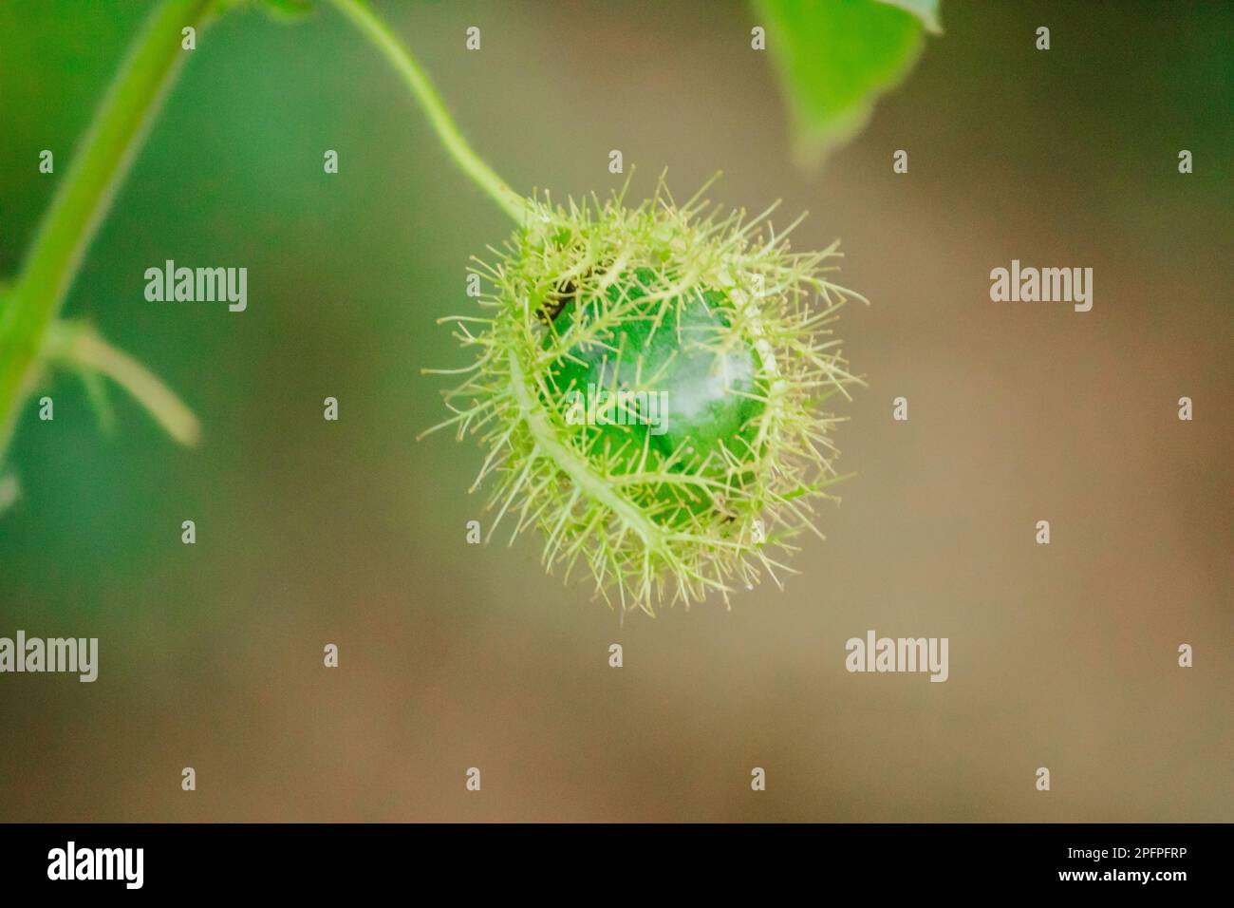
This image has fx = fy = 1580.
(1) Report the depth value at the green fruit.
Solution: 11.6 cm
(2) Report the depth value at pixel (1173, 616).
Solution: 17.4 cm
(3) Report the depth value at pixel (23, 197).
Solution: 16.9 cm
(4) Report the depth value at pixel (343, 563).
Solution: 17.3 cm
